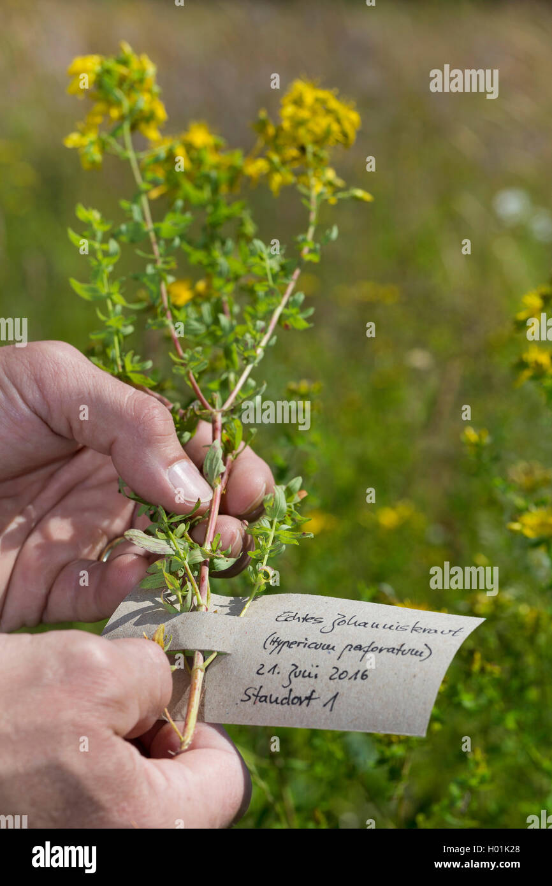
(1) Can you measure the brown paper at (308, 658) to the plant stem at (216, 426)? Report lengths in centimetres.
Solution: 7.8 centimetres
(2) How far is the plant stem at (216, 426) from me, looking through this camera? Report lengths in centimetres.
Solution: 30.3 centimetres
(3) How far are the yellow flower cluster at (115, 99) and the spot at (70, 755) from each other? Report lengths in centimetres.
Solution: 20.0 centimetres
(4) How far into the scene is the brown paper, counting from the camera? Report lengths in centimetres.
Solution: 26.4 centimetres
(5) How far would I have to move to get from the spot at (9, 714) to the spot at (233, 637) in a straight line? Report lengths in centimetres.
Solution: 6.1 centimetres
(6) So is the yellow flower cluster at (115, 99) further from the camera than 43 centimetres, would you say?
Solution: no
